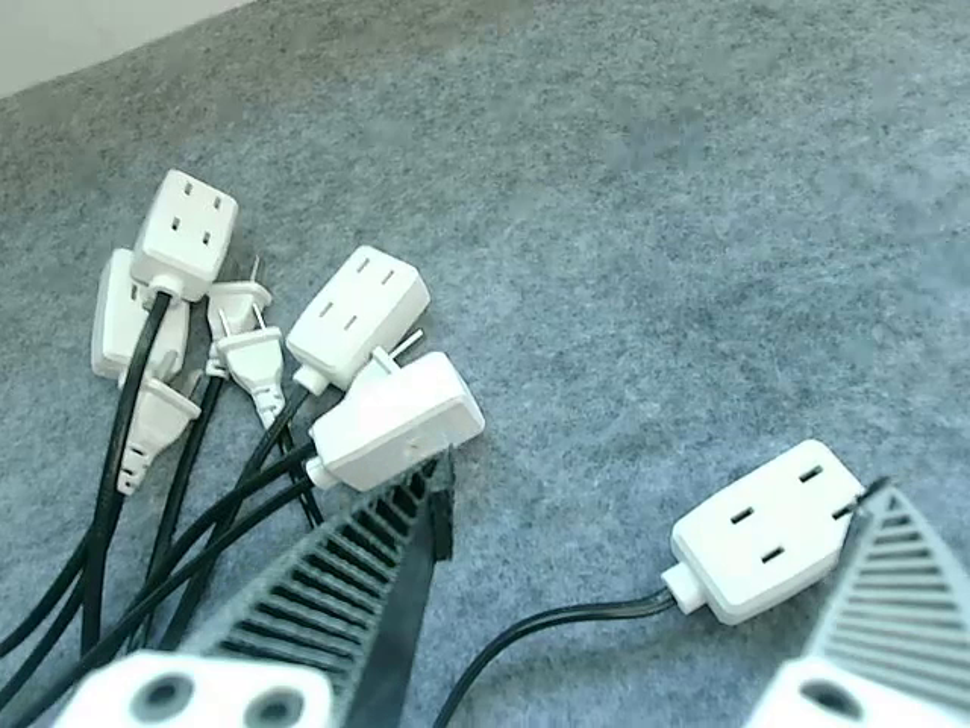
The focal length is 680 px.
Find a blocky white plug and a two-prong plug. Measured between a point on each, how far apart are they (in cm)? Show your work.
Blocky white plug: at (397, 420), depth ≈ 21.6 cm
Two-prong plug: at (250, 355), depth ≈ 26.7 cm
Gap in the image plane ≈ 6.7 cm
Depth gap = 26.7 - 21.6 = 5.1 cm
Distance = sqrt(gap in the image plane^2 + depth gap^2) = sqrt(6.7^2 + 5.1^2) = 8.4 cm
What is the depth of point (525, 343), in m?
0.273
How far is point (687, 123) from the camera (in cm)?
30.7
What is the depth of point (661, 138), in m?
0.308
